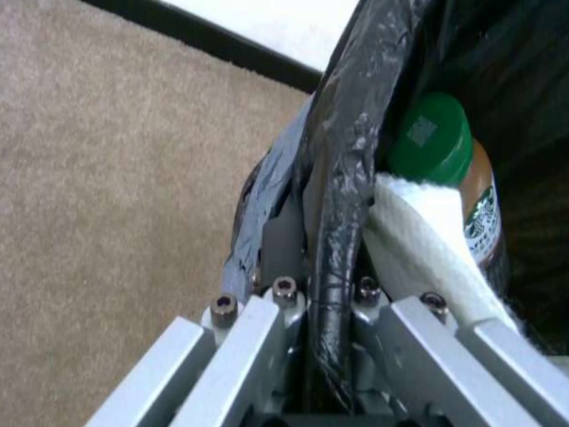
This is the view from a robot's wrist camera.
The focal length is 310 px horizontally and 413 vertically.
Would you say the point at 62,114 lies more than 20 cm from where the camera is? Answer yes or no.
Yes.
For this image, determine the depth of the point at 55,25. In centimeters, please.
50.2 cm.
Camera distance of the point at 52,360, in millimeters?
The camera is 341 mm from the point at 52,360.
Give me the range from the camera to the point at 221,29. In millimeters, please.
It's 603 mm away.
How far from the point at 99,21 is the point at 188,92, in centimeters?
Straight line: 18.3 cm.
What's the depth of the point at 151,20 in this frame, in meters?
Looks like 0.573 m.
